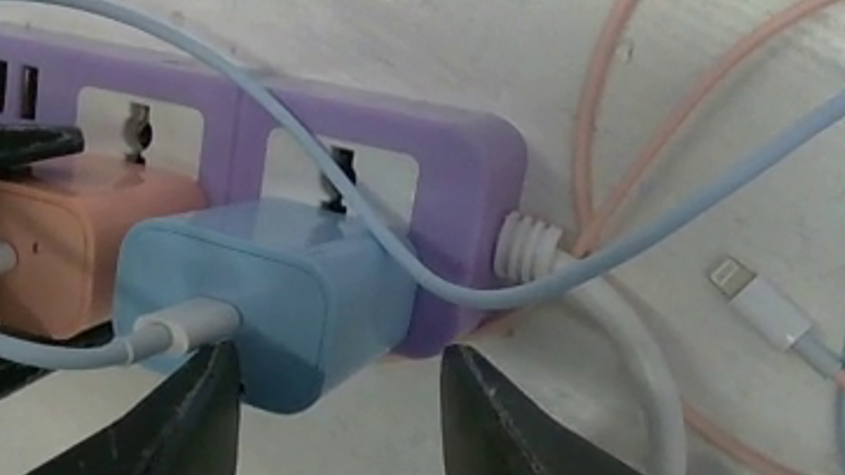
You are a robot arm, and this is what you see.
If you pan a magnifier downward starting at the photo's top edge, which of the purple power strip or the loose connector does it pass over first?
the purple power strip
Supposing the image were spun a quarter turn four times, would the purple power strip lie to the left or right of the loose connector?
left
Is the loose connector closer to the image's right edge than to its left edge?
yes
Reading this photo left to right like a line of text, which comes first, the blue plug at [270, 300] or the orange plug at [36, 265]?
the orange plug
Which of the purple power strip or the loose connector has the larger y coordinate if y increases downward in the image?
the loose connector
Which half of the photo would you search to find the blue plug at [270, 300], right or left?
left
